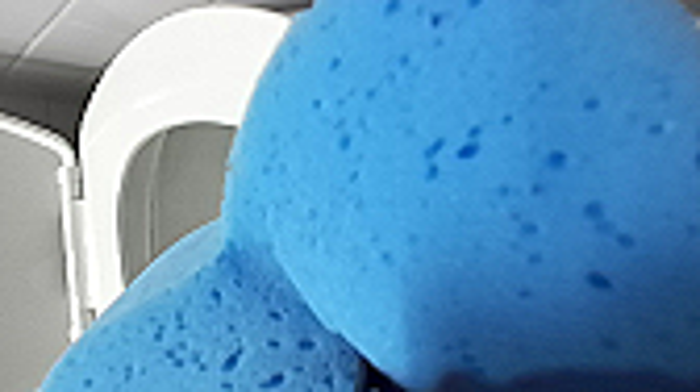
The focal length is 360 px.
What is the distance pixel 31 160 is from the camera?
41.7cm

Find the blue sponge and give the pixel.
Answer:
(468, 177)
